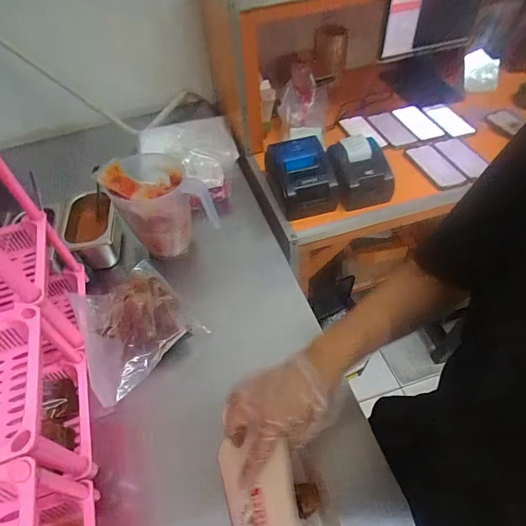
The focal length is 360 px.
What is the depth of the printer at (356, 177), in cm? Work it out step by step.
Endpoints: (350, 136), (371, 206)
Real span ≈ 17.3 cm
Span in the image = √((371 − 350)² + (206 − 136)²) = 73 px
Depth = focal length × real span / span in the image = 360 × 17.3 / 73 = 85.3 cm
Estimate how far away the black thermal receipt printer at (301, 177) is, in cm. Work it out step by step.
Endpoints: (290, 139), (310, 217)
Real span ≈ 18.5 cm
Span in the image = √((310 − 290)² + (217 − 139)²) = 81 px
Depth = focal length × real span / span in the image = 360 × 18.5 / 81 = 82.2 cm
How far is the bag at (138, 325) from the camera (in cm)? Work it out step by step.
Endpoints: (101, 405), (204, 326)
Real span ≈ 23.0 cm
Span in the image = √((204 − 101)² + (405 − 326)²) = 130 px
Depth = focal length × real span / span in the image = 360 × 23.0 / 130 = 63.7 cm
